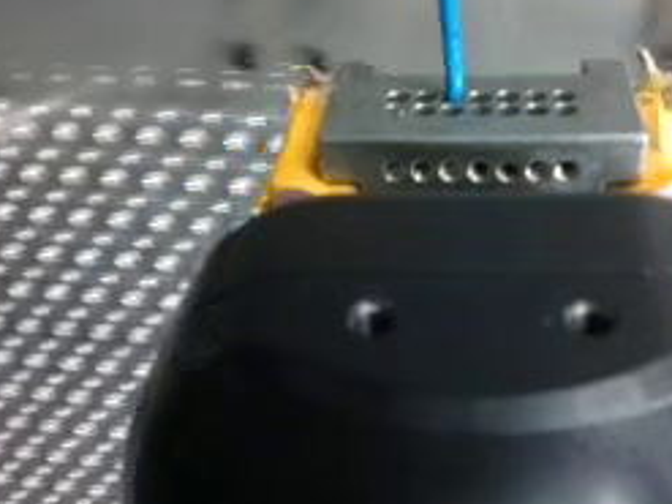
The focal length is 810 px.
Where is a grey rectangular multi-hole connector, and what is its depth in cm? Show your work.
Position in the image: (542, 132)
Endpoints: (324, 129), (640, 126)
Size in the image = sqrt((640 - 324)^2 + (129 - 126)^2) = 316 px
True size ≈ 5.5 cm
Depth = focal length * true size / size in the image = 810 * 5.5 / 316 = 14.1 cm
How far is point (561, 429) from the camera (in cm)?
8.1
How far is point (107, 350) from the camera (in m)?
0.41
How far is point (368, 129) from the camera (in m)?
0.14
